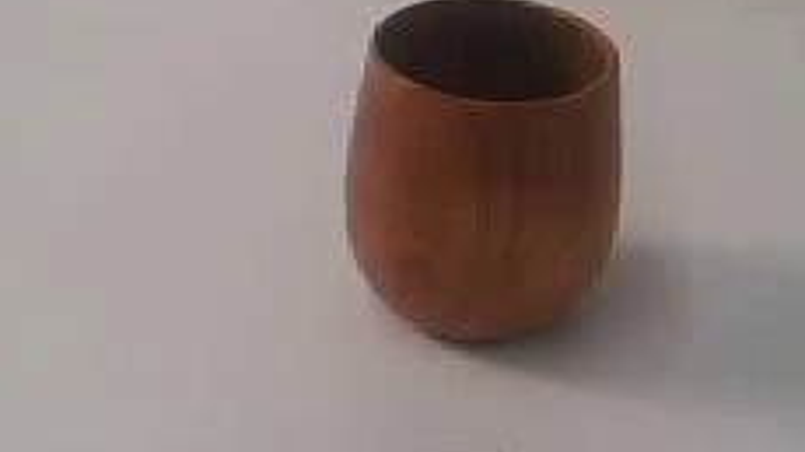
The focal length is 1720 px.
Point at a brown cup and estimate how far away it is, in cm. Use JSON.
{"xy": [481, 159], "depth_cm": 42.2}
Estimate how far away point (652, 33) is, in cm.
65.2
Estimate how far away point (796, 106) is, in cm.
60.0
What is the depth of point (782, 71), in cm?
62.6
